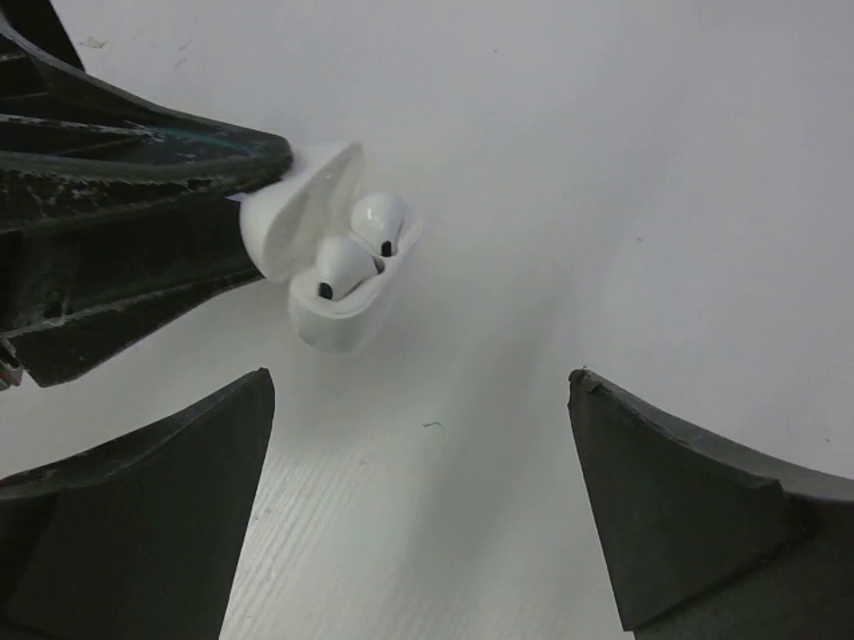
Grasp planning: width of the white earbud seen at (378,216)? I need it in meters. 0.013
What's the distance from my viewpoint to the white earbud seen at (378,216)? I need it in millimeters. 131
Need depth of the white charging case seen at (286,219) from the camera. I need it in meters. 0.116
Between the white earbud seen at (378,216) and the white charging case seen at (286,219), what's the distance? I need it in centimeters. 2.5
